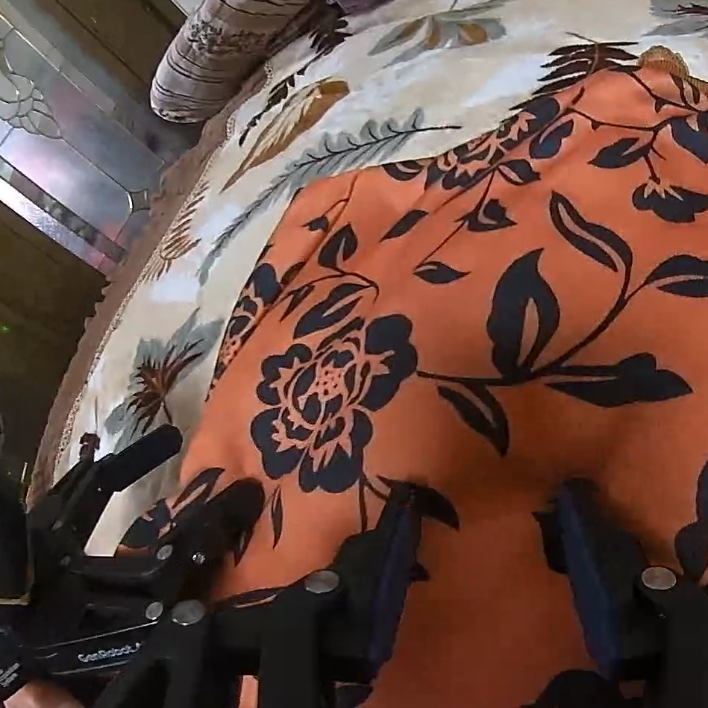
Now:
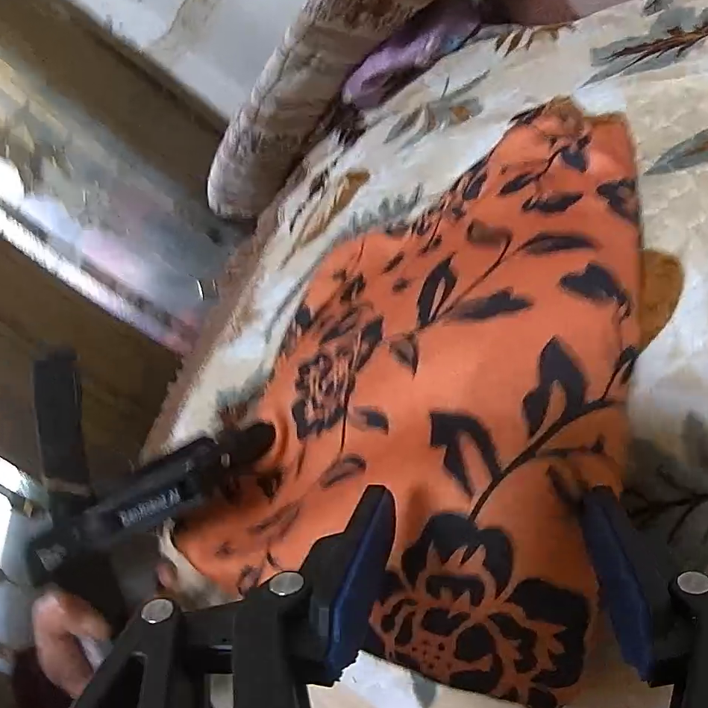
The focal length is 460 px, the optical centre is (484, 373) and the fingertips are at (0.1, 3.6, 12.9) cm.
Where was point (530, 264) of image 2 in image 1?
[678, 315]
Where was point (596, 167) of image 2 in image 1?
out of view
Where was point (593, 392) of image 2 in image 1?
out of view
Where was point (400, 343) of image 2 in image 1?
[461, 392]
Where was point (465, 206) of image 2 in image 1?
[534, 165]
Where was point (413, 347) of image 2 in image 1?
[494, 412]
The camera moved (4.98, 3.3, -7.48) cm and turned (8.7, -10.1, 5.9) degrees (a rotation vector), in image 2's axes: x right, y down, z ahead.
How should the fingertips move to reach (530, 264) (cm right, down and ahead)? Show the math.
In image 1: (678, 315)
Lens distortion: large, but it has little effect on this depth
Corrected for the turn = (678, 315) rotated by (-8.7, 10.1, -5.9) degrees = (775, 357)
Parallax in x = 775 − 530 = 245 px
Pixels from centre = 775 − 484 = 291 px
Depth = (focal length × move right − pixels from centre × move ahead) ÷ parallax = (460 × 4.98 − 291 × (-7.48)) ÷ 245 = (2290.8 − (-2176.68)) ÷ 245 = 4467.48 ÷ 245 = 18.2 cm
Right of the camera = (x − centre x) × depth ÷ focal length = (530 − 484) × 18.2 ÷ 460 = 1.8 cm
Down from the camera = (y − centre y) × depth ÷ focal length = (264 − 373) × 18.2 ÷ 460 = -4.3 cm
From the fingertips = (right, down, depth) − fingertips = (1.8, -4.3, 18.2) − (0.1, 3.6, 12.9) = (1.7, -7.9, 5.3) cm
Would closing now pinch that exact spot? no
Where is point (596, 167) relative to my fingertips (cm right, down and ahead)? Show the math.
In image 1: out of view, so can't triangulate
Estimated depth ≈ 20.7 cm
Right of the camera ≈ 5.6 cm
Down from the camera ≈ -10.2 cm
From the fingertips = (right, down, depth) − fingertips = (5.6, -10.2, 20.7) − (0.1, 3.6, 12.9) = (5.5, -13.8, 7.8) cm
Would closing now pinch that exact spot? no
